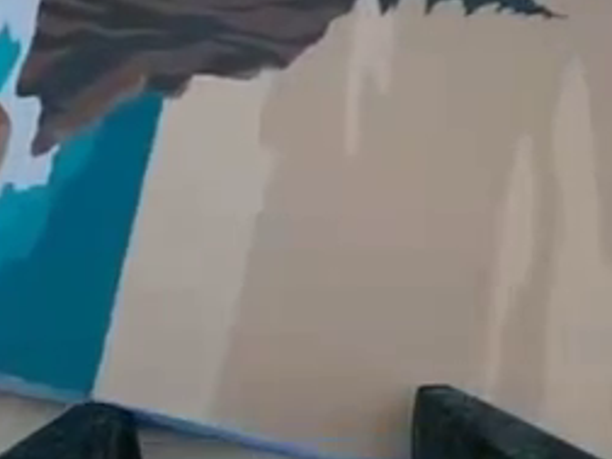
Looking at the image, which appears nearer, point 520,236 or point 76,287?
point 76,287

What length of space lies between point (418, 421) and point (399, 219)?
30 mm

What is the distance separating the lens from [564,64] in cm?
13.5

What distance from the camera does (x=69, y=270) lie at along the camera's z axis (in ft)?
0.331

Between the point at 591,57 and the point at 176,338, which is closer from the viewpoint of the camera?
the point at 176,338

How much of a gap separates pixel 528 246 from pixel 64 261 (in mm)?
68

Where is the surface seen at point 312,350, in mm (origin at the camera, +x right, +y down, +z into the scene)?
(1, 17, 108)

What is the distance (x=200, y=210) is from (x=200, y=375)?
0.90 inches

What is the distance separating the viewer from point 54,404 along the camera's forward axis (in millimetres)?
98

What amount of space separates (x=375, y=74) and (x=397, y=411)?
5.1cm

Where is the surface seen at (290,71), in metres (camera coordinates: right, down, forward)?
(-0.003, -0.023, 0.120)

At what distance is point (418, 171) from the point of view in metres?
0.121

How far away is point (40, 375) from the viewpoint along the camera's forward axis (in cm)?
9.5

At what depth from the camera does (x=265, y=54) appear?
0.119 meters

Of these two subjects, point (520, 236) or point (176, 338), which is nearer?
point (176, 338)

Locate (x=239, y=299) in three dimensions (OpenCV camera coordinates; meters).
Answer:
(-0.009, 0.010, 0.107)

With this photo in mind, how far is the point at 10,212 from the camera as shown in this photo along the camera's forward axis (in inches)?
3.97

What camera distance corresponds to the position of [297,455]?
10.4 centimetres

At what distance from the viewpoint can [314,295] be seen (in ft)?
0.362
